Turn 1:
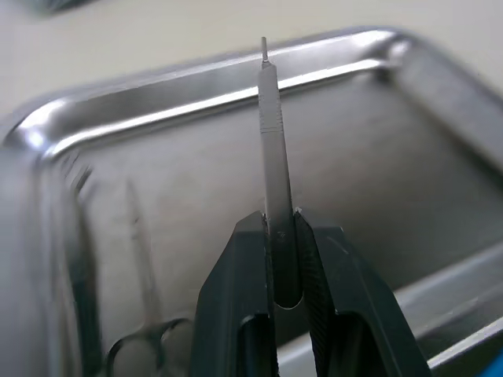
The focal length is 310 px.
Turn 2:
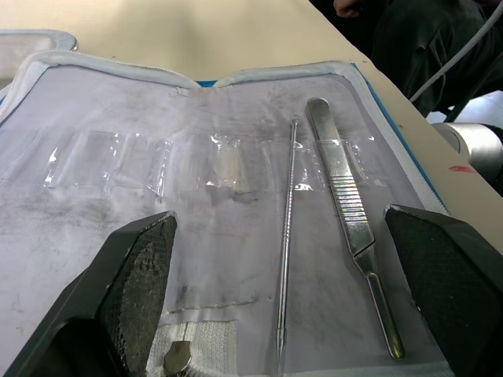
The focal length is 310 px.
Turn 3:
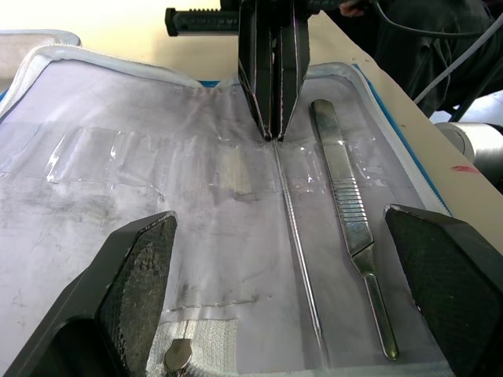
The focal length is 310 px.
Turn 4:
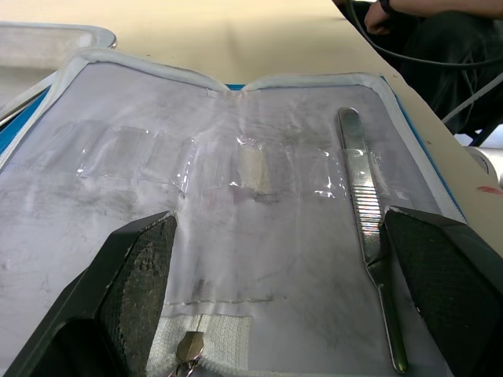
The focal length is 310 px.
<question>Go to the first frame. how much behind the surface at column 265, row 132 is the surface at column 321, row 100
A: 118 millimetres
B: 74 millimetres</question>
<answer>A</answer>
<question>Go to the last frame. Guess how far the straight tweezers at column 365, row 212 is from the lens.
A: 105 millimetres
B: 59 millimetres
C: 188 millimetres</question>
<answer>A</answer>
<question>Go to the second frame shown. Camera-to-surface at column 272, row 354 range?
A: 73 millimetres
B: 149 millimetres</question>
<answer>A</answer>
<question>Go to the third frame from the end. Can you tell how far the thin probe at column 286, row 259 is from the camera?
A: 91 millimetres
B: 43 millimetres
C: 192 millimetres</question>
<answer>A</answer>
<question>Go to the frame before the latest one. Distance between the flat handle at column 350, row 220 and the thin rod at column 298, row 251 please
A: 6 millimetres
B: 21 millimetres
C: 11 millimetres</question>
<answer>B</answer>
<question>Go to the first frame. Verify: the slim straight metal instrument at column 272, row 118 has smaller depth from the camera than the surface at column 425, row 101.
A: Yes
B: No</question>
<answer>A</answer>
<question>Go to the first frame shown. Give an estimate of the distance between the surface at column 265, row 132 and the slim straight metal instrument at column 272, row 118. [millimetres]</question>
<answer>7 millimetres.</answer>
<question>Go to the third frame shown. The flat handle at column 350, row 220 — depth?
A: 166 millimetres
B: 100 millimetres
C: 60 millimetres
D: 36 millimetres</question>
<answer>B</answer>
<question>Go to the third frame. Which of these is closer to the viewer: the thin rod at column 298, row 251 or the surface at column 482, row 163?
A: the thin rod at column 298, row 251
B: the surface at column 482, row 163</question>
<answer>A</answer>
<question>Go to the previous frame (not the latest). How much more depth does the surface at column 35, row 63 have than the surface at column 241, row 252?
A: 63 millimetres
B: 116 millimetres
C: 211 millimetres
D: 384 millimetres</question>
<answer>A</answer>
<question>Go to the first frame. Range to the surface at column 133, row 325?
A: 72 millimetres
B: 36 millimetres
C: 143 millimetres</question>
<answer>C</answer>
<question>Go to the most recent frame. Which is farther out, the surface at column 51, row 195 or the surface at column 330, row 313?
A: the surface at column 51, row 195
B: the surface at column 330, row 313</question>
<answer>A</answer>
